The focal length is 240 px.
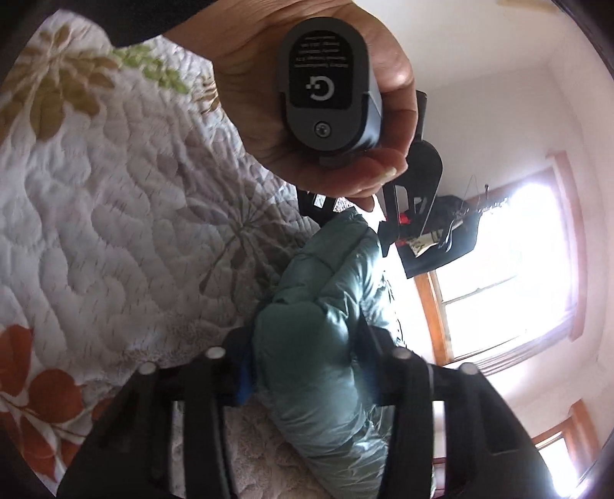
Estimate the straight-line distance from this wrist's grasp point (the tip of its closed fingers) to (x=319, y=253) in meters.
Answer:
0.04

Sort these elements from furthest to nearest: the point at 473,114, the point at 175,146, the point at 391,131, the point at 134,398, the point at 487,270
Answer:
the point at 487,270
the point at 473,114
the point at 175,146
the point at 391,131
the point at 134,398

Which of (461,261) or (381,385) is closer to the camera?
(381,385)

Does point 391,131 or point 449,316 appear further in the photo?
point 449,316

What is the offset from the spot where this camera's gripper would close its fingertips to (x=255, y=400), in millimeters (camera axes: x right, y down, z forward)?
(-37, 65, 5)

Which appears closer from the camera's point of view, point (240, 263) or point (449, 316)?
point (240, 263)

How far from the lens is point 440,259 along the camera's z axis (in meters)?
1.51

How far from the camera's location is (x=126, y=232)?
0.10m

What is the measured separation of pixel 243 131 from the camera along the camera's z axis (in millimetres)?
85

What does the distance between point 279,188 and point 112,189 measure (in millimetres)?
183

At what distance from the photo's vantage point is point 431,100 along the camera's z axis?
58.12 inches

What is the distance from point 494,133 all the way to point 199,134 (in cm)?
221.3

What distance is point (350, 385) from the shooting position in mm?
104

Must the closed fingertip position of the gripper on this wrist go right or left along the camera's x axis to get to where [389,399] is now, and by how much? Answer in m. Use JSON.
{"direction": "right", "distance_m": 0.026}

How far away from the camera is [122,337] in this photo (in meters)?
0.08

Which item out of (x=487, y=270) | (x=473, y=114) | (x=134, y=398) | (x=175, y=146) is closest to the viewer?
(x=134, y=398)

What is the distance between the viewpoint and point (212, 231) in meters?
0.15

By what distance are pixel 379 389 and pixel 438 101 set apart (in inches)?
85.75

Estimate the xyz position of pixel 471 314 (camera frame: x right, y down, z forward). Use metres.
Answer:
(1.580, 0.611, 1.825)

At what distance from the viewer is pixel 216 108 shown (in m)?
0.20

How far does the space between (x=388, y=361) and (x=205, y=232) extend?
0.13m

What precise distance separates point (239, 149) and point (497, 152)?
2.13 meters

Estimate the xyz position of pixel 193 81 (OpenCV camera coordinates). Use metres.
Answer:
(-0.123, -0.181, 0.182)

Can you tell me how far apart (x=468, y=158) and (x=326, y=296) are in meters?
2.04

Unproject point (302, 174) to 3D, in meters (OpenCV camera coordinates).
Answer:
(-0.002, -0.033, 0.099)

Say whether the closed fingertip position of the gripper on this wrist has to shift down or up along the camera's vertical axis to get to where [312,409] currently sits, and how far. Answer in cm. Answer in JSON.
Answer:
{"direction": "down", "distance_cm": 4.0}

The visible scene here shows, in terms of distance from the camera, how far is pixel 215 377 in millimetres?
67
